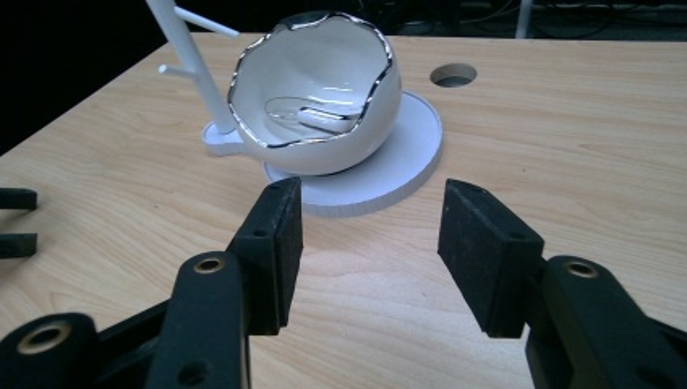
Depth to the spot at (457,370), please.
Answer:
19.4cm
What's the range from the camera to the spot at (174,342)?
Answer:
5.1cm
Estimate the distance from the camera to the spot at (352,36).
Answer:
28.5cm
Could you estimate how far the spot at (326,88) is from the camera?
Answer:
32.5cm
